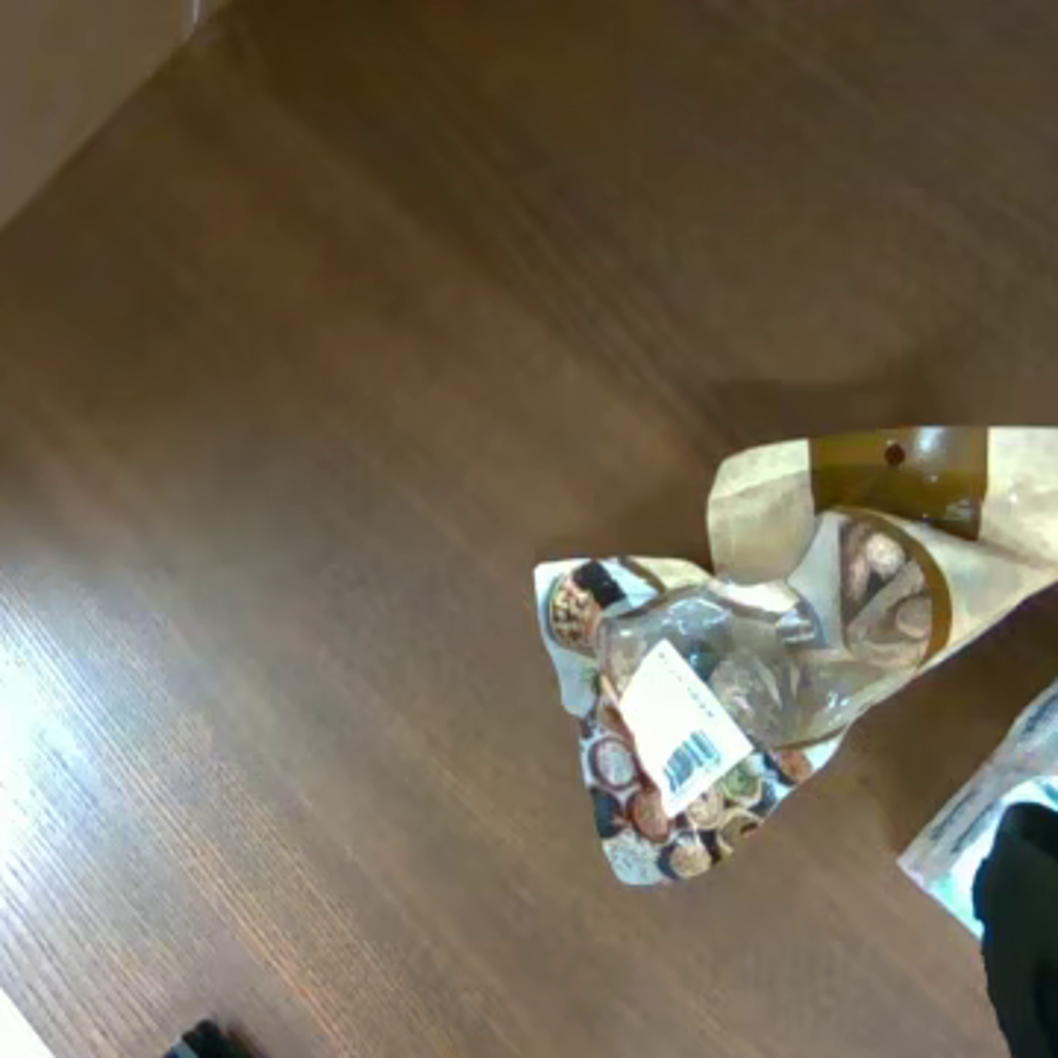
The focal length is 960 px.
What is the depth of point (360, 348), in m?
0.445
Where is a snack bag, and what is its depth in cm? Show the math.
Position in the image: (889, 530)
Endpoints: (744, 453), (884, 699)
Size in pixels = √((884 − 744)² + (699 − 453)²) = 283 px
Real size ≈ 10.5 cm
Depth = focal length × real size ÷ size in pixels = 960 × 10.5 ÷ 283 = 35.6 cm
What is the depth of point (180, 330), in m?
0.460
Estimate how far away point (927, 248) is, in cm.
41.5
